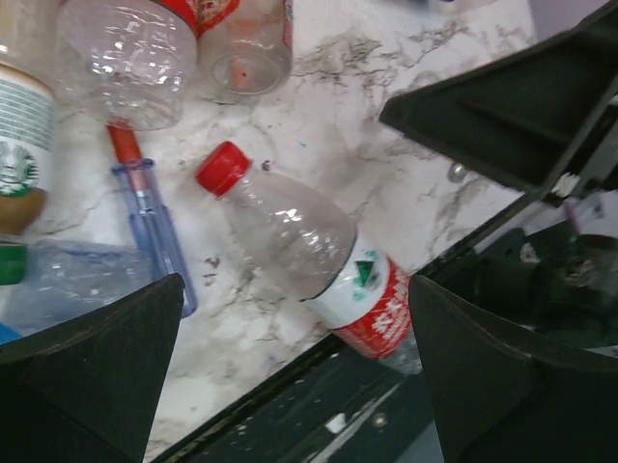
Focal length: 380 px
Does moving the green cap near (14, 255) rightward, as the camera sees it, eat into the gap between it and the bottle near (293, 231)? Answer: yes
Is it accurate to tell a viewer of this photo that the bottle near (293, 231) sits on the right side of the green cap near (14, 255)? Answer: yes
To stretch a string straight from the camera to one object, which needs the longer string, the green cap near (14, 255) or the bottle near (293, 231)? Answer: the bottle
